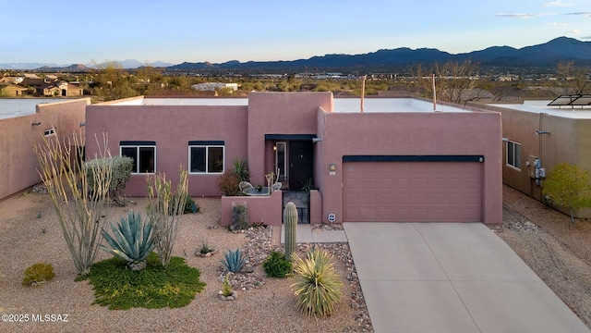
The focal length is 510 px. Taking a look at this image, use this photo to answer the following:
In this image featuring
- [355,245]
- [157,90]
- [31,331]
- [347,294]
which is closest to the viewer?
[31,331]

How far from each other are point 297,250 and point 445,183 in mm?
5436

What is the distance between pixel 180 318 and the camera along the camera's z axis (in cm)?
901

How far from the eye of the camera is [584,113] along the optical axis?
19172 mm

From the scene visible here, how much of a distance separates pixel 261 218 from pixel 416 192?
4778mm

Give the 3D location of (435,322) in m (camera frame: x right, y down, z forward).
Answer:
(2.49, 2.77, 9.02)

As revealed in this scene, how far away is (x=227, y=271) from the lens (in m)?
11.2

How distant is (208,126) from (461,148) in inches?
357

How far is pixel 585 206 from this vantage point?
14750 mm

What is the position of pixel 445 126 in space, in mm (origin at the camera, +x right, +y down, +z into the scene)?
(4544, -1216, 15320)

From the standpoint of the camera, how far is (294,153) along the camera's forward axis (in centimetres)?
1923

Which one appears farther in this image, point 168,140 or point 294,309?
point 168,140

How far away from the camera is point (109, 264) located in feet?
37.3

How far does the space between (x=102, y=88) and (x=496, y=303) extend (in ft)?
157

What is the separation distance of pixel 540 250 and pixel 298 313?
7186 millimetres

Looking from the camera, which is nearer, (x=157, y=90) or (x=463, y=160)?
(x=463, y=160)

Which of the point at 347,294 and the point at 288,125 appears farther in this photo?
the point at 288,125

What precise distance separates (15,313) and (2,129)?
1175cm

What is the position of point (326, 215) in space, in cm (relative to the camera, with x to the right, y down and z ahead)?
(94, 147, 1538)

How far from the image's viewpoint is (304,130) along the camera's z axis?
18.5 metres

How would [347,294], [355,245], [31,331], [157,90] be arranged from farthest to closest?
[157,90] → [355,245] → [347,294] → [31,331]

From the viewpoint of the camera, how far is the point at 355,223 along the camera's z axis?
15359 mm

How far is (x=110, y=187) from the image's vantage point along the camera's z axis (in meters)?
16.8
